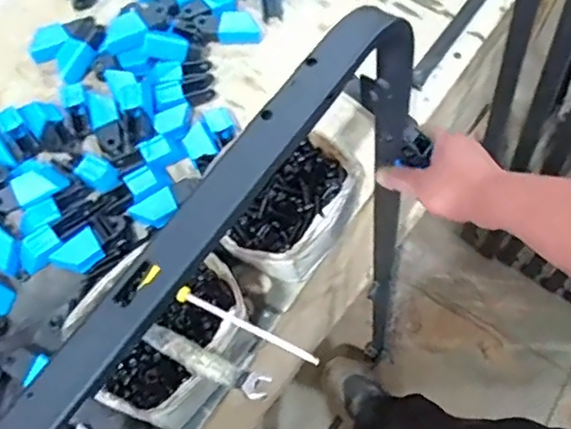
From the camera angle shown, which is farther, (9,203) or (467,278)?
(467,278)

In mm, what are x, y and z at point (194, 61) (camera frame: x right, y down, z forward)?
(-114, -192, 765)

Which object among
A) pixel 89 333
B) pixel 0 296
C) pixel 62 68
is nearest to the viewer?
pixel 89 333

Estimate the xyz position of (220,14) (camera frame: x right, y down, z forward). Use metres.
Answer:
(-0.086, -0.266, 0.813)

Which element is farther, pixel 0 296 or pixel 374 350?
pixel 374 350

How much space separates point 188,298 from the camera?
1.932 feet

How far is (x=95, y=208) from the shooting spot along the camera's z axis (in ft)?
2.25

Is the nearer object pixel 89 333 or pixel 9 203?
pixel 89 333

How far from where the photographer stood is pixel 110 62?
0.77 m

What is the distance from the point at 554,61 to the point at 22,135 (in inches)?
27.95

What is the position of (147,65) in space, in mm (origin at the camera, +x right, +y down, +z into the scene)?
(-173, -187, 770)

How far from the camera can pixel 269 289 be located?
664 mm

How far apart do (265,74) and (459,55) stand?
0.25 meters

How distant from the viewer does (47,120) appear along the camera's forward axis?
72.7 cm

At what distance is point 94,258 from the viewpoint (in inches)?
26.64

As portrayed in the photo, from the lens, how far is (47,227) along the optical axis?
0.68 metres

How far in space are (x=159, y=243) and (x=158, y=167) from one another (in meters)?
0.36

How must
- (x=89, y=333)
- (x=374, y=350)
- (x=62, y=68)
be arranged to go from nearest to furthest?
(x=89, y=333)
(x=62, y=68)
(x=374, y=350)

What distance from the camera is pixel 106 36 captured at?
0.79m

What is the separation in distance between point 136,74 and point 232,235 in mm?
282

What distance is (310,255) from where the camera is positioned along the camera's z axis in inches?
24.19

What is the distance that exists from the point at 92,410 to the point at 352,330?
2.778 feet
